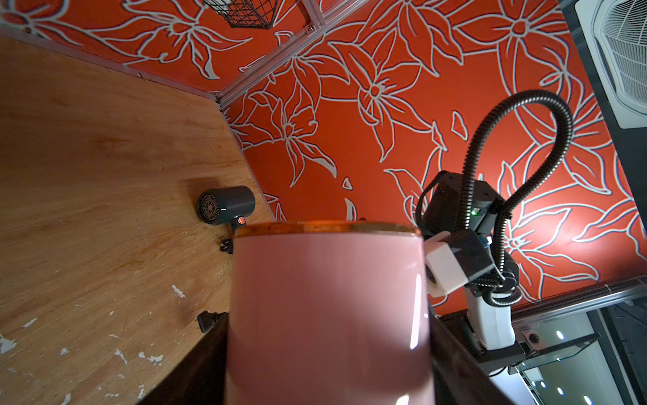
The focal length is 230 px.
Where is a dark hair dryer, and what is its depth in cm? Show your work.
Location: (226, 205)
Edge pixels: (197, 212), (254, 206)
Apparent size = √((254 - 197)² + (212 - 206)²) = 57 px
Real size ≈ 12.2 cm
Distance from the camera = focal length × real size / apparent size = 230 × 12.2 / 57 = 49.2 cm
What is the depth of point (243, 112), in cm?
79.1
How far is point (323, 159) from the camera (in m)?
0.759
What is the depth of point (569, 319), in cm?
66.3
